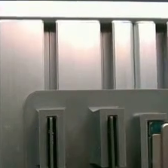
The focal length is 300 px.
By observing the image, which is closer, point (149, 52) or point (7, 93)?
point (7, 93)

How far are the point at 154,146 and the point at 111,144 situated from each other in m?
0.035

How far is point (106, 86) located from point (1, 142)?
83 millimetres

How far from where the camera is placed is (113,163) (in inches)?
6.59

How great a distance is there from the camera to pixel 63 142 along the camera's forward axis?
0.561 feet

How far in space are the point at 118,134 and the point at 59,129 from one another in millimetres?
35

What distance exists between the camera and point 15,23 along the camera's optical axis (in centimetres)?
20.8

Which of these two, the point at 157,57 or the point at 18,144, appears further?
the point at 157,57

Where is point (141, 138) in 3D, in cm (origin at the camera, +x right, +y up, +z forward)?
(3.6, -3.5, 19.0)

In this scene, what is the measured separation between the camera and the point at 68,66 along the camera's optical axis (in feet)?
0.685

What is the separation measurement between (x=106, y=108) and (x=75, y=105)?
26 millimetres

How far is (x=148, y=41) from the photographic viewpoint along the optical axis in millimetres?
222

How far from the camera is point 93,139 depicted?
0.189 meters

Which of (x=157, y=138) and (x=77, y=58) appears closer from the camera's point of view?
(x=157, y=138)

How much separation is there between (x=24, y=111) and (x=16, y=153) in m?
0.029

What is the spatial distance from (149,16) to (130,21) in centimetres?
1.4

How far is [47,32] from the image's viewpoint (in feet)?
0.705

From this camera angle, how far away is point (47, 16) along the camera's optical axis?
0.214 meters

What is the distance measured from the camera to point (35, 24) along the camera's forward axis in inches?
8.29

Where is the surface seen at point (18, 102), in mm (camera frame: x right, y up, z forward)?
(-44, -12, 198)

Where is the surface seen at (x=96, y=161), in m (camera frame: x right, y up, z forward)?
(0.008, -0.049, 0.183)
